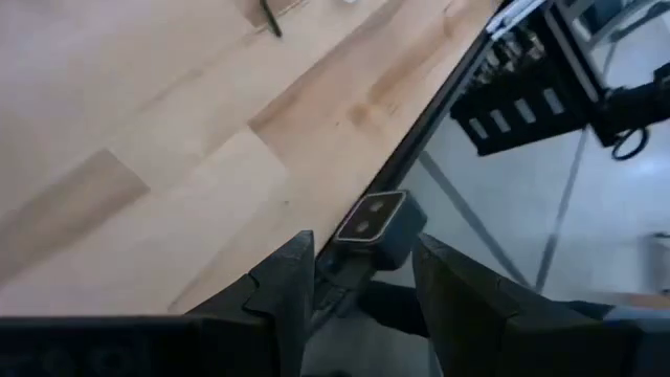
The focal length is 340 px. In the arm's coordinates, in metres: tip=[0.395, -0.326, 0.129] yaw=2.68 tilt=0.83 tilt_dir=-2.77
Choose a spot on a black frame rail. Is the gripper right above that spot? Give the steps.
Black frame rail: at (440, 94)
Where the gripper would land: (239, 259)
Offset right in the picture ~ 0.187 m
Offset up in the picture ~ 0.163 m
Picture right, in the arm's axes = (cos(yaw), sin(yaw)) = (cos(2.68), sin(2.68)) = (-0.895, 0.445)
Picture up, in the arm's axes = (-sin(yaw), cos(yaw)) = (-0.445, -0.895)
Move = offset right * picture right + offset up * picture up = 0.187 * (-0.895, 0.445) + 0.163 * (-0.445, -0.895) = (-0.240, -0.063) m
New position = tip + move = (0.395, -0.326) + (-0.240, -0.063) = (0.155, -0.389) m
Distance to move = sqrt((-0.240)**2 + (-0.063)**2) = 0.248 m
Lined up (within 0.02 m)? 0.248 >= 0.02, so no
